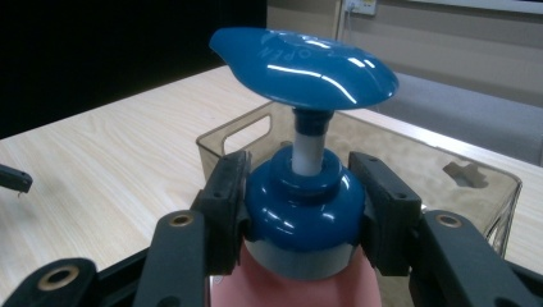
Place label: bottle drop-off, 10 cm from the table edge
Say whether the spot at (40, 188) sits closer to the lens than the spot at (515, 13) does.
Yes.
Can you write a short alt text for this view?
A robot gripper holds a bottle with a blue pump top in front of a translucent bin on a light wood table.
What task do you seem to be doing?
Grasping a pump bottle
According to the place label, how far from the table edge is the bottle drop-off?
10 cm
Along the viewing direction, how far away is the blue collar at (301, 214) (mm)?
It's roughly 65 mm from the lens.
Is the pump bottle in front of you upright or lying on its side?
The pump bottle is upright.
